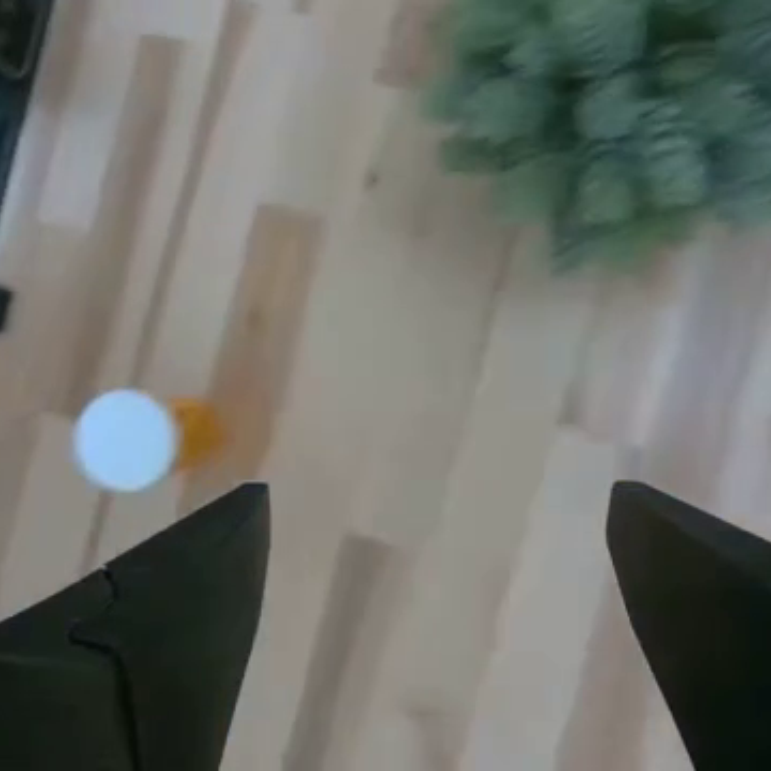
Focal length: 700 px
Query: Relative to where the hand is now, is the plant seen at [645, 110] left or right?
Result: Right.
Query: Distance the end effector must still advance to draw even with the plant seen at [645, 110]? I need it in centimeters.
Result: 14.7 centimeters.
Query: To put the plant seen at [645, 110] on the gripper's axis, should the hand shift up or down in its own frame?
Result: Up.
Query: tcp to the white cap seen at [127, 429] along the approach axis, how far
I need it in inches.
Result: 7.5 inches.
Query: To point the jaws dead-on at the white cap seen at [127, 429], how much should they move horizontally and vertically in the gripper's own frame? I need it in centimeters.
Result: Left 12.2 centimeters; down 7.1 centimeters.
